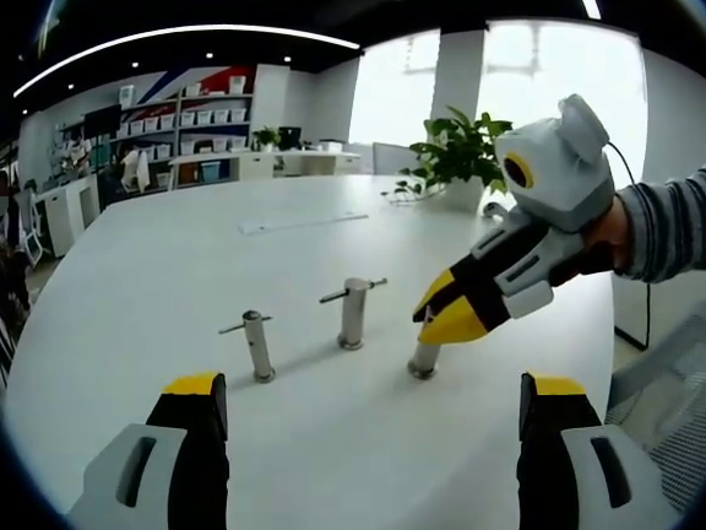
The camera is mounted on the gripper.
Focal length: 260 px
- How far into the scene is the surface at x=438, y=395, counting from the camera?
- 18.4 cm
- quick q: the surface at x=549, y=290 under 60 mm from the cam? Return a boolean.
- False
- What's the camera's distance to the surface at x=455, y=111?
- 72.0 cm
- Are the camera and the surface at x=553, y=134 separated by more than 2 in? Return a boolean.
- True
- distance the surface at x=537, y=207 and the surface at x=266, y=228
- 45.1 cm
